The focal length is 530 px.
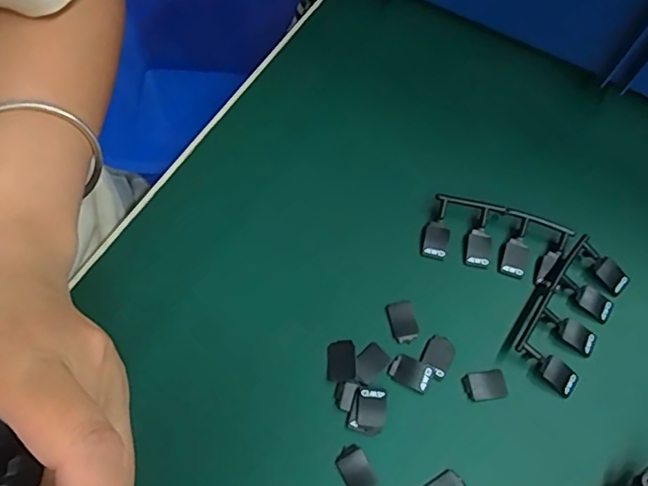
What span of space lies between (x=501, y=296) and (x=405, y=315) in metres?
0.044

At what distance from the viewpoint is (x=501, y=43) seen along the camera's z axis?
294 millimetres

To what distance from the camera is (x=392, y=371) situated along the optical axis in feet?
0.702

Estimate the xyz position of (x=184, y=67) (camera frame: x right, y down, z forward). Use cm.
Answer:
(-27.7, -34.8, 105.8)

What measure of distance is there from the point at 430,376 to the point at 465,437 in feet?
0.084

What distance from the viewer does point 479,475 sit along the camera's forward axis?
199 millimetres

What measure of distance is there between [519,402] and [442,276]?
0.195ft

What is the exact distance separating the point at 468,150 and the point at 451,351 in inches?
5.77

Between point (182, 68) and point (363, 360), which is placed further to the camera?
point (182, 68)

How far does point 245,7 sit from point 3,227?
3.048 ft

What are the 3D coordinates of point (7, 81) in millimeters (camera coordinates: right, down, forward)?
(-136, -70, 231)

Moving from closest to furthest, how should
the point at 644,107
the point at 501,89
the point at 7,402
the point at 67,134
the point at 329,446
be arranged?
1. the point at 7,402
2. the point at 329,446
3. the point at 67,134
4. the point at 644,107
5. the point at 501,89

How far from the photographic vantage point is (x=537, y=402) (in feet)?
0.699

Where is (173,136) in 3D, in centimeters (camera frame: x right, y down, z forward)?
(-30.7, -21.8, 109.2)

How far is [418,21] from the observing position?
12.08 inches

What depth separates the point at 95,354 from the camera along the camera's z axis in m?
0.156

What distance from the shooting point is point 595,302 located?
0.228 m

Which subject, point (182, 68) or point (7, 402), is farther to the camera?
point (182, 68)

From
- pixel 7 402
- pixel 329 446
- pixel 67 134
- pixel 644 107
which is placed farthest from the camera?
pixel 644 107

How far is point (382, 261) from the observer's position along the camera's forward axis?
0.799ft

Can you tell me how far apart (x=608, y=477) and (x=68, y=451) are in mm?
188

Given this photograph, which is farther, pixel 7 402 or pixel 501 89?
pixel 501 89

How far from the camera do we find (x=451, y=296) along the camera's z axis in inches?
9.00
